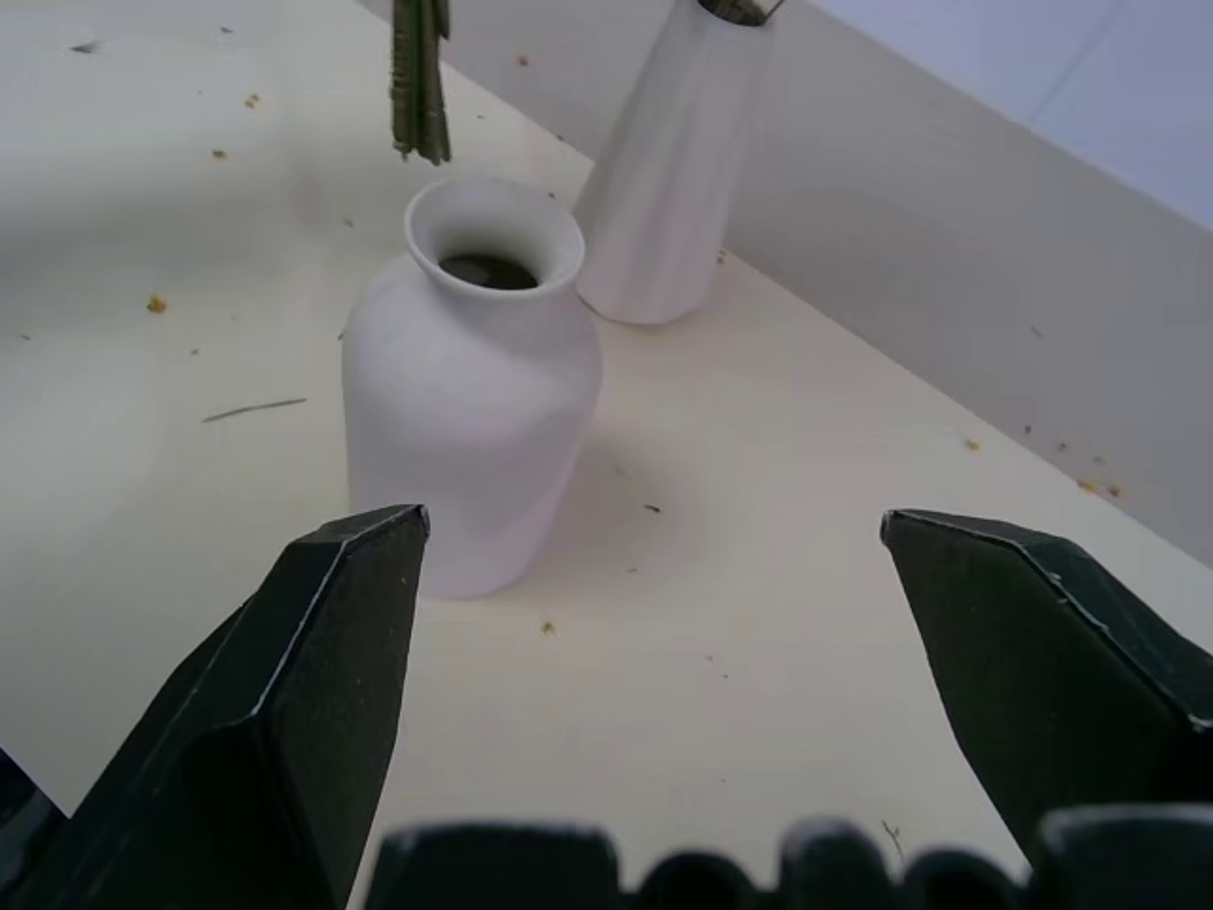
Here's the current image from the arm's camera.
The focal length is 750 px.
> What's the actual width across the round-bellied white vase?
7.4 centimeters
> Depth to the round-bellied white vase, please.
20.8 centimeters
